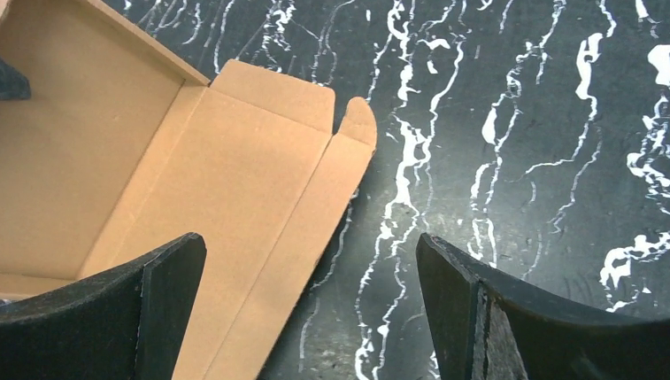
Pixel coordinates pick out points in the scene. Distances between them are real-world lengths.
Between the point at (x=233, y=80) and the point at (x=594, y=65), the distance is 27.1 centimetres.
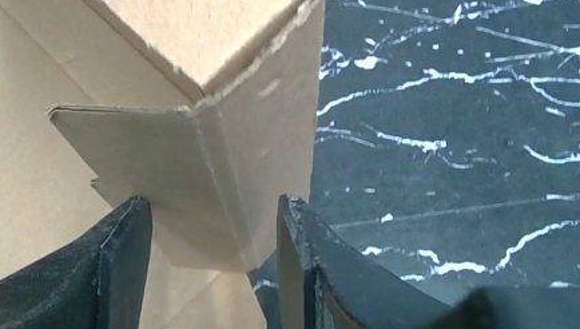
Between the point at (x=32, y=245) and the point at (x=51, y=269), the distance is 14.3 centimetres.
